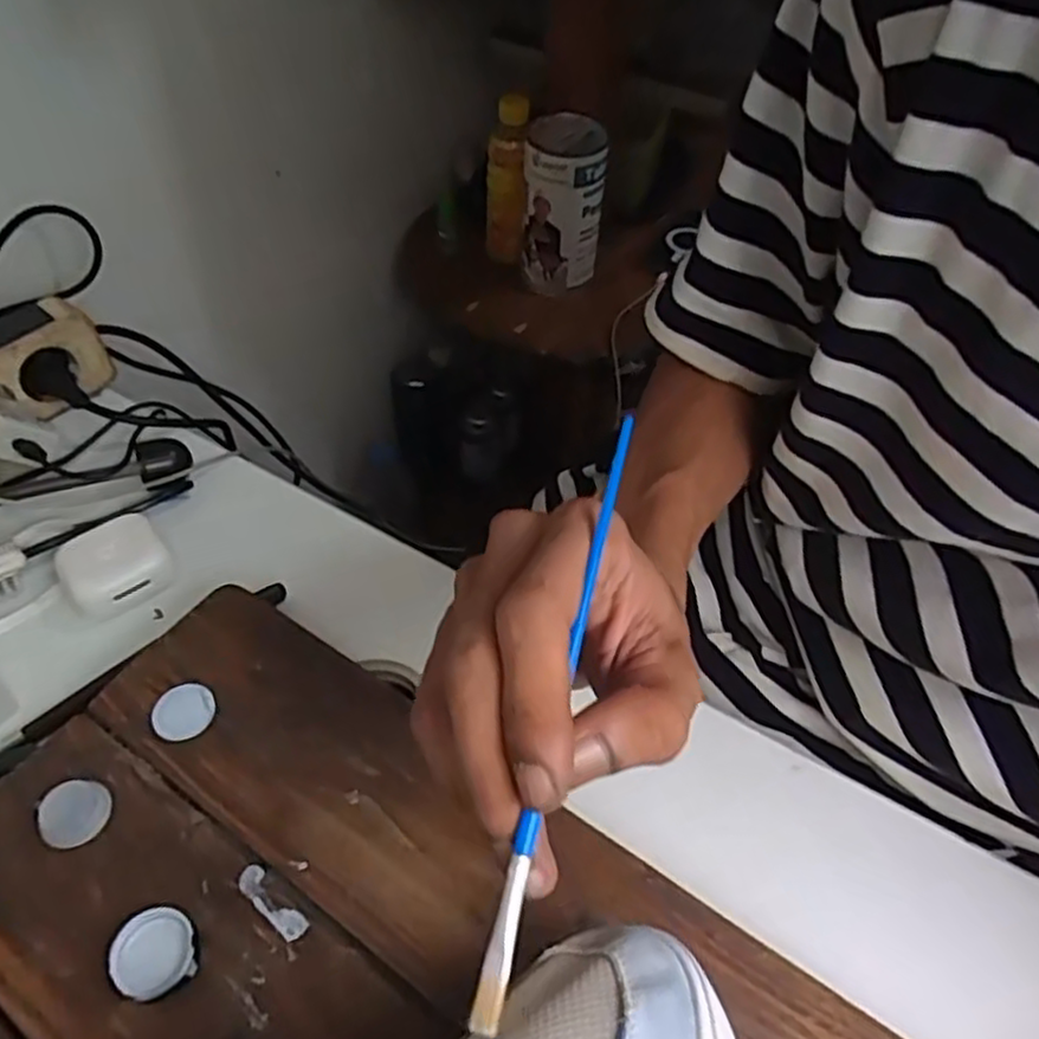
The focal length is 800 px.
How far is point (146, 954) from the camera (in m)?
0.294
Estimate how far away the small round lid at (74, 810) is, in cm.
33.3
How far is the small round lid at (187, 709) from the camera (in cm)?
36.3
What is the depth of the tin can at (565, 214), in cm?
87.4
